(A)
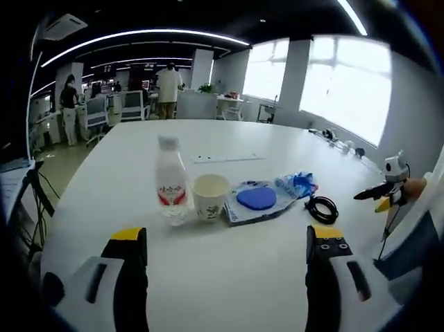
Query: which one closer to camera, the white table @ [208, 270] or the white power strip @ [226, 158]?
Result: The white table.
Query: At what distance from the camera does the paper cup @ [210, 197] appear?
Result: 23.6 cm.
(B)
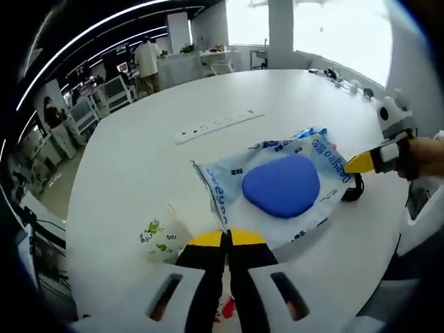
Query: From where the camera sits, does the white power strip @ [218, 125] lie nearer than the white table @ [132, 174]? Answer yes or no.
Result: No.
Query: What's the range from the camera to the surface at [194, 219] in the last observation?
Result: 23.6 cm.
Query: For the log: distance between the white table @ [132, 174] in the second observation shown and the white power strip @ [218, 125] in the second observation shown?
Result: 27.9 cm.
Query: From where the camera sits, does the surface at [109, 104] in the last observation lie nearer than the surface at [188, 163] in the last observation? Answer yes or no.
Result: No.
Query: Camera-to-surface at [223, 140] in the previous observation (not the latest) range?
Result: 69.9 cm.
